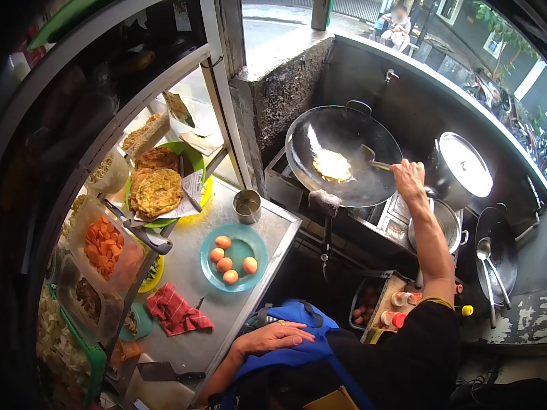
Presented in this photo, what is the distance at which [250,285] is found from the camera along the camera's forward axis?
0.619 metres

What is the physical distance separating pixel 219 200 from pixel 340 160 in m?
0.519

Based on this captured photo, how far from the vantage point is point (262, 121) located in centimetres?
67.0

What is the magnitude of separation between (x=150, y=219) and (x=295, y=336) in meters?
0.382

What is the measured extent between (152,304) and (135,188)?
423mm

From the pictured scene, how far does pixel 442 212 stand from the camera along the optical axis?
0.619 metres

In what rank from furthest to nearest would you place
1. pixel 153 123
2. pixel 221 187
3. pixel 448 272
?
pixel 221 187, pixel 153 123, pixel 448 272

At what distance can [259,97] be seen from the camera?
1.881 ft

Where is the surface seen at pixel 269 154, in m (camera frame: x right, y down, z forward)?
(-0.018, -0.203, 0.837)

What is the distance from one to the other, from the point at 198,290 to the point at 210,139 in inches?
19.02

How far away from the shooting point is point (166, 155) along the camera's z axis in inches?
18.24

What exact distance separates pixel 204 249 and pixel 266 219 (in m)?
0.234

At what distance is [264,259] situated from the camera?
645 millimetres

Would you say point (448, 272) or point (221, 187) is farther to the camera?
point (221, 187)

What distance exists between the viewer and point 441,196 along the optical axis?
640mm

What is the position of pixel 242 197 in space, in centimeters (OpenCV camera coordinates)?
(-10.3, -2.4, 70.1)

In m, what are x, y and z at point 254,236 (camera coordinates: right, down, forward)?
(-0.065, 0.103, 0.684)

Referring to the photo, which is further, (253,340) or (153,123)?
(153,123)

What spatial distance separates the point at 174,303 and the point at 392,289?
777mm

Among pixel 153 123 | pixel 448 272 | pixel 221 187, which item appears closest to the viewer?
pixel 448 272

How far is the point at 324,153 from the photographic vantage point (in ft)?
2.786

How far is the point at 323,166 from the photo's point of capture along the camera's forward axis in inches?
32.67

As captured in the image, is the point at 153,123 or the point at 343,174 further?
the point at 343,174
